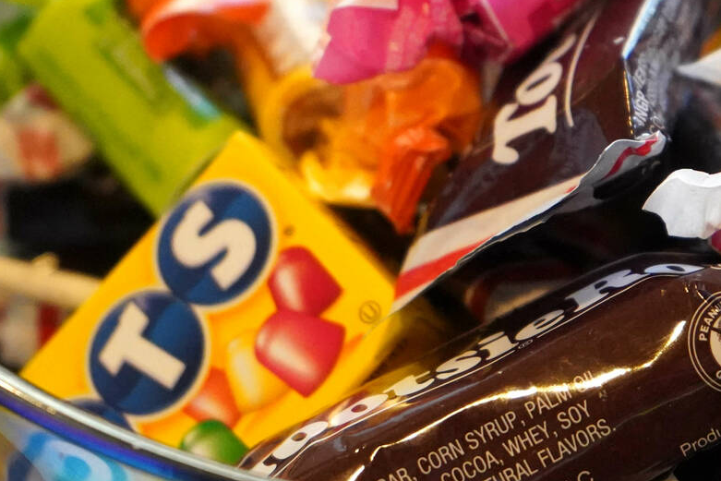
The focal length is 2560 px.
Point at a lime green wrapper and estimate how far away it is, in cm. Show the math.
Position in the image: (122, 91)
Endpoints: (49, 3), (192, 178)
Size in pixels = √((192 − 49)² + (178 − 3)²) = 226 px
Actual size ≈ 2.7 cm
Depth = focal length × actual size ÷ size in pixels = 2560 × 2.7 ÷ 226 = 30.6 cm
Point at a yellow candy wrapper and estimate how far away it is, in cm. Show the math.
Position in the image: (232, 314)
Endpoints: (35, 382), (376, 261)
Size in pixels = √((376 − 35)² + (382 − 261)²) = 362 px
Actual size ≈ 3.9 cm
Depth = focal length × actual size ÷ size in pixels = 2560 × 3.9 ÷ 362 = 27.6 cm
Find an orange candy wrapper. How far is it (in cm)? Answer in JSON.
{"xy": [353, 115], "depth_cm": 28.5}
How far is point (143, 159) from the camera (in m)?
0.30
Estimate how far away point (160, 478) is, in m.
0.23
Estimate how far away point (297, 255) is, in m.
0.28
